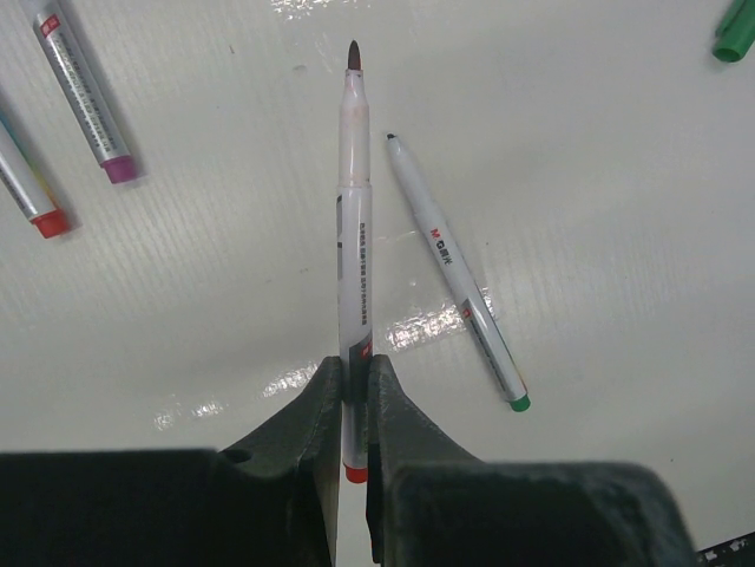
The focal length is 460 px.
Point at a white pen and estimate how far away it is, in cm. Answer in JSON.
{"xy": [428, 215], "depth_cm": 17.6}
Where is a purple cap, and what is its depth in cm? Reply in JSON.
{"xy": [122, 168], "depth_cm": 15.9}
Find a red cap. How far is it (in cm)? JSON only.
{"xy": [53, 223], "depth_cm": 16.1}
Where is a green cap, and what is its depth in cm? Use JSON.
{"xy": [735, 34], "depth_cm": 17.4}
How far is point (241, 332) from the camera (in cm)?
18.5
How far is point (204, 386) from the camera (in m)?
0.189
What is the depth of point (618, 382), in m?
0.213
